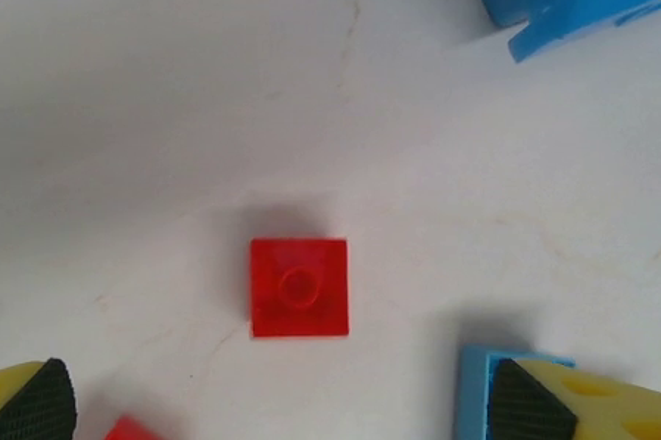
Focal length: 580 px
I'm about to grab the red lego near (296, 274). How wide is it?
approx. 3.1 centimetres
